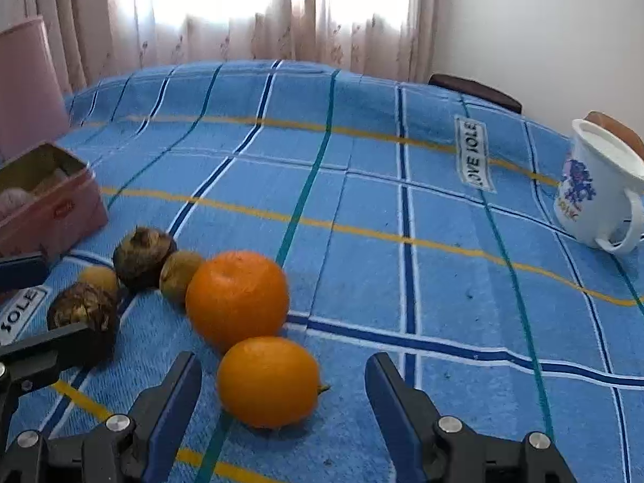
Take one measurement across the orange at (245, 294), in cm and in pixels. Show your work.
Actual size ≈ 4.6 cm
Edges: (187, 314), (286, 280)
Size in pixels = √((286 − 187)² + (314 − 280)²) = 105 px
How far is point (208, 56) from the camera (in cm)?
104.1
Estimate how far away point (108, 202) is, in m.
0.242
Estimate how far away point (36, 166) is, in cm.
26.1
